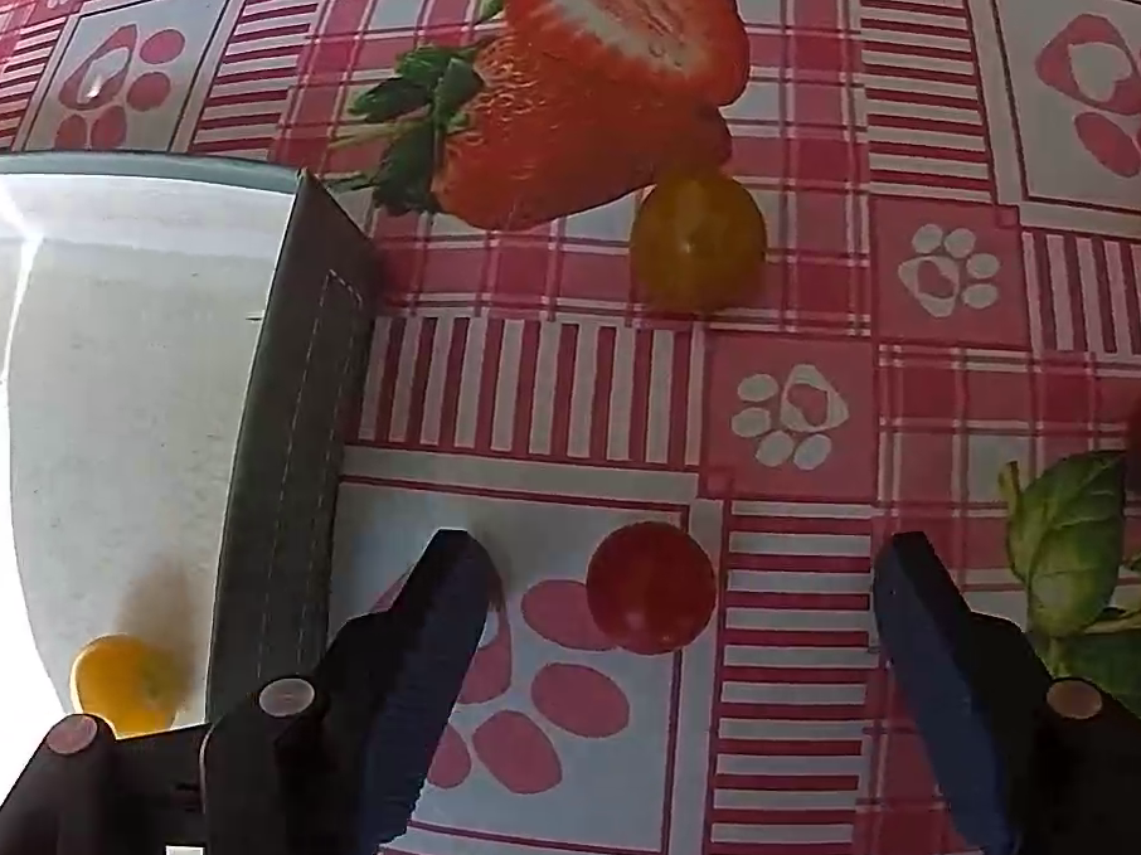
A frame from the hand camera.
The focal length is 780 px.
Q: If a plate must go to the right of both the red cherry tomato near column 651, row 587 and the yellow fruit near column 122, row 684 in the image, which one must it go beside, the yellow fruit near column 122, row 684 or the red cherry tomato near column 651, row 587?
A: the red cherry tomato
Q: In a horizontally flipped copy of this photo, which side would the yellow fruit near column 122, row 684 be on compared with the red cherry tomato near column 651, row 587, right or left?
A: right
